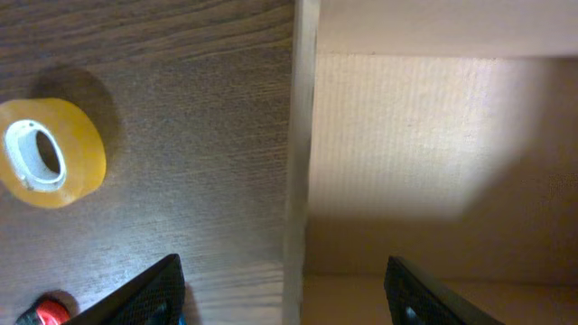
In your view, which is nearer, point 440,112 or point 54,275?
point 440,112

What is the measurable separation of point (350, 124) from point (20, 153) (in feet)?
0.579

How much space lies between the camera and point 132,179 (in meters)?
0.174

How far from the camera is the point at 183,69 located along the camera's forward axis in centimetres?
15.6

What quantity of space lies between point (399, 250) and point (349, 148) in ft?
0.235

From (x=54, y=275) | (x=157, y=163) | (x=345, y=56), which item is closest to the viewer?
(x=345, y=56)

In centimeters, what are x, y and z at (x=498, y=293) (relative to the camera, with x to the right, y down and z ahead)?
(12.5, 7.8, 17.1)

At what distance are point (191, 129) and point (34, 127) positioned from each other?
0.077m

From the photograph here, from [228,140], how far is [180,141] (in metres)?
0.028

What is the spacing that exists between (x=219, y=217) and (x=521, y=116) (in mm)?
178

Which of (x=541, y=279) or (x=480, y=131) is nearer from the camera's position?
(x=480, y=131)

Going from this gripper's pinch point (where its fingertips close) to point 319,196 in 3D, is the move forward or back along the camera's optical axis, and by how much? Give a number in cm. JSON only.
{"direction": "forward", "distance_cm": 7.7}

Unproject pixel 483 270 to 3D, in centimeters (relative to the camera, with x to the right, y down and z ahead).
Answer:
(12.2, 6.7, 17.9)

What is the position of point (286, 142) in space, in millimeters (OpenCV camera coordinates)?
(0, -11, 165)

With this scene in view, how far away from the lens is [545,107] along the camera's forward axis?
6.07 inches

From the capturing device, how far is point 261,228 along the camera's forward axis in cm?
17.9

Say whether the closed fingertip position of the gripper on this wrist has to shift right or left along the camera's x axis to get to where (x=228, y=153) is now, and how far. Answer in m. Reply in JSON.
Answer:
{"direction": "left", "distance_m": 0.033}

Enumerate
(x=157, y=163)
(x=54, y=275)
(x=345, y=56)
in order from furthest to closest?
(x=54, y=275) > (x=157, y=163) > (x=345, y=56)

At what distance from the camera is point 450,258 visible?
7.01 inches

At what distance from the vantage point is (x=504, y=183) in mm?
166

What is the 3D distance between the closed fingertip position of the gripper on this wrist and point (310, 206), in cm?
8.0

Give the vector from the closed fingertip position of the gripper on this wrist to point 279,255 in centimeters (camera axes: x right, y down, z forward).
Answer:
(-0.4, 2.4, 8.9)

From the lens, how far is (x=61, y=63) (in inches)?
6.21

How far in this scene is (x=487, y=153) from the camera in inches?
6.35

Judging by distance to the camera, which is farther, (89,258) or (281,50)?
(89,258)

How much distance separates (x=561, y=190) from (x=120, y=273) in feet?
0.897

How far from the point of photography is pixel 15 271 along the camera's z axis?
0.638 ft
